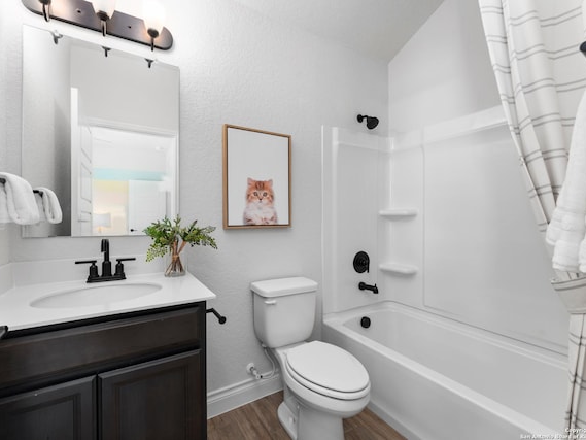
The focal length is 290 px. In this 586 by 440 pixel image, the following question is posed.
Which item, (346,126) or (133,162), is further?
(346,126)

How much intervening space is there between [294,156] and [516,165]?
4.27ft

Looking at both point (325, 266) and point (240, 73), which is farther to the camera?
point (325, 266)

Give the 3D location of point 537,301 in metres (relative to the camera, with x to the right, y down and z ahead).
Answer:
(1.34, 0.45, 1.65)

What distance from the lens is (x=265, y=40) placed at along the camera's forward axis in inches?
72.3

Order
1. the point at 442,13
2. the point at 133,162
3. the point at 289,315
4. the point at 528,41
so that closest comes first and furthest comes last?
the point at 528,41, the point at 133,162, the point at 289,315, the point at 442,13

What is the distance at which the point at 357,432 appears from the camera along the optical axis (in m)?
1.59

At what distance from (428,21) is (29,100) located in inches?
99.4

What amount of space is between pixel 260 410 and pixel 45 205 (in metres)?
1.60

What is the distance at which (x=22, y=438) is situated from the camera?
2.71ft

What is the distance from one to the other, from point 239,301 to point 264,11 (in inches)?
72.0

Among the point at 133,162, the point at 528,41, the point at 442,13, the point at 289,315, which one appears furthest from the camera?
the point at 442,13

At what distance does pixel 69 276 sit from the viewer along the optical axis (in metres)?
1.30

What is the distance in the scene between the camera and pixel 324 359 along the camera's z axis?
146cm

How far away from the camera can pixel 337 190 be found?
2138 mm

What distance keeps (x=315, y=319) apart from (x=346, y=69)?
1.88 m

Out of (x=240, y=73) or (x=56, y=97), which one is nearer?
(x=56, y=97)

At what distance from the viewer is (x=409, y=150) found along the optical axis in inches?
90.1

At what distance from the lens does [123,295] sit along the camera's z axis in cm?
130

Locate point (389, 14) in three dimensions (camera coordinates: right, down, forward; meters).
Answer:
(0.68, -1.45, 2.07)

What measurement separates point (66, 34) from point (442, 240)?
97.3 inches

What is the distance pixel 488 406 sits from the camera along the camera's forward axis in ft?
4.03

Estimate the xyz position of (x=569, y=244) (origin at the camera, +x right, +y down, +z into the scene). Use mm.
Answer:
(670, 60, 735)
